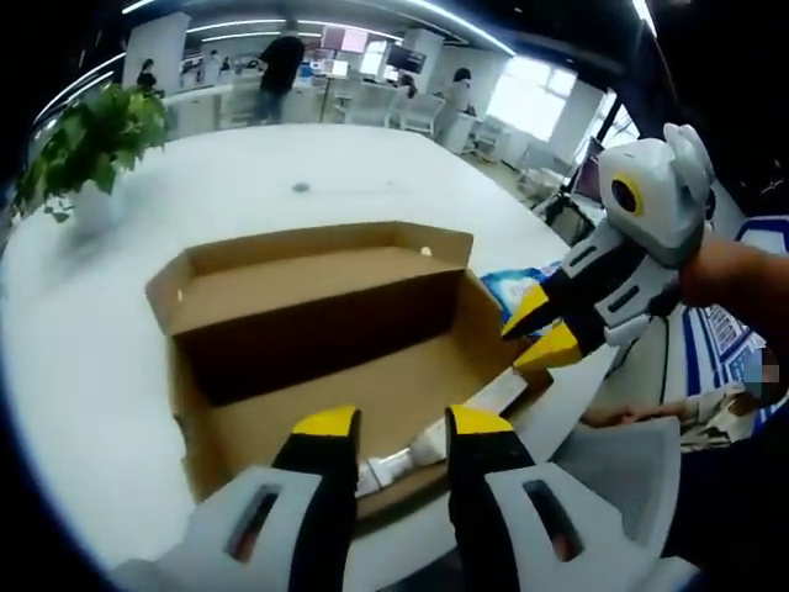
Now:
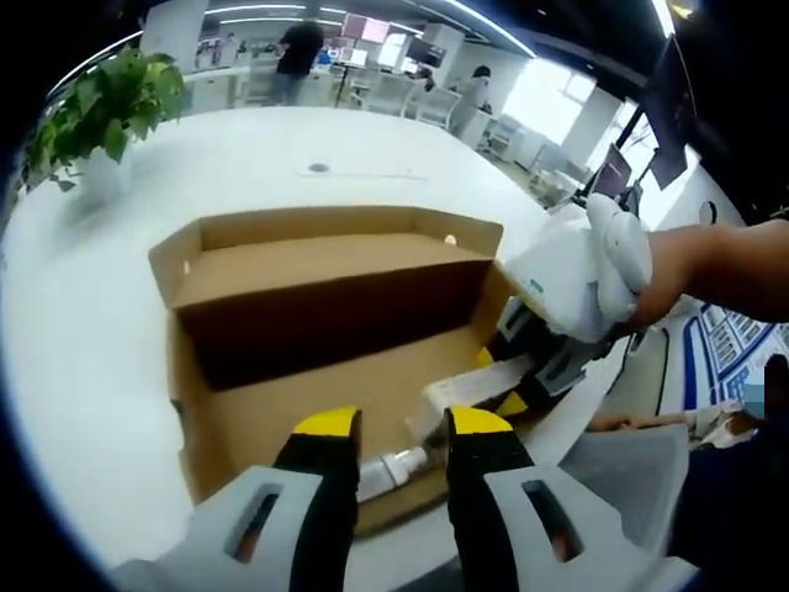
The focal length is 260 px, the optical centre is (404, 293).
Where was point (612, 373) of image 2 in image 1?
[606, 362]
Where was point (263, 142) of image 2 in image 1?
[248, 164]
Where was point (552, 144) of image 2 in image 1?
[538, 142]
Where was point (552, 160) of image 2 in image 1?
[539, 158]
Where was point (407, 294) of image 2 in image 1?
[384, 307]
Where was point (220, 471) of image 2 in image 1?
[221, 476]
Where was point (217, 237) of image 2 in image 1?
[207, 263]
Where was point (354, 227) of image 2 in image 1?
[336, 245]
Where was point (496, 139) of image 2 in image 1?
[481, 141]
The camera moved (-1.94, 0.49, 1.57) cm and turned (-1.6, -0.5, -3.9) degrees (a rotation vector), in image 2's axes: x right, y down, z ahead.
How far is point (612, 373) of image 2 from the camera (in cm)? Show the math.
In image 1: (606, 362)
Lens distortion: too large to triangulate
Depth by eye ≈ 35.0 cm
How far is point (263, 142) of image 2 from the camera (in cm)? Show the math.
In image 1: (248, 164)
Lens distortion: too large to triangulate
Depth by eye ≈ 46.8 cm
